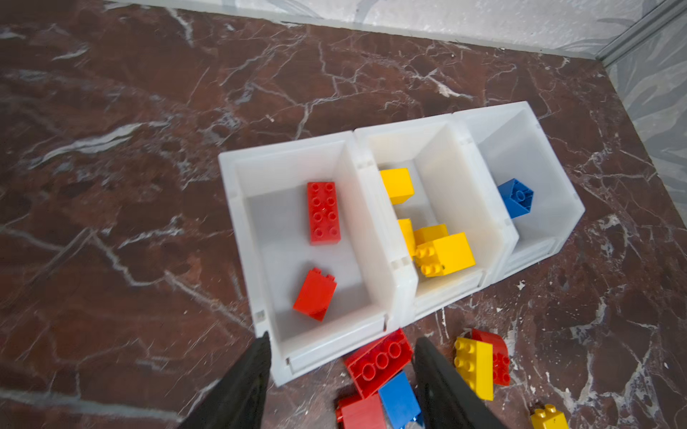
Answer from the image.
Query: A speaker who always confuses left and right asks for 'the left one' of the binned yellow brick at <444, 256> and the red lego at <323, 207> in this picture. Which do they actually want, the red lego at <323, 207> or the binned yellow brick at <444, 256>? Return JSON.
Result: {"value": "the binned yellow brick"}
Query: Scanning the photo from right to left, which object comes up first: the binned yellow brick at <444, 256> or the red lego at <323, 207>? Return JSON.
Result: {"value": "the binned yellow brick"}
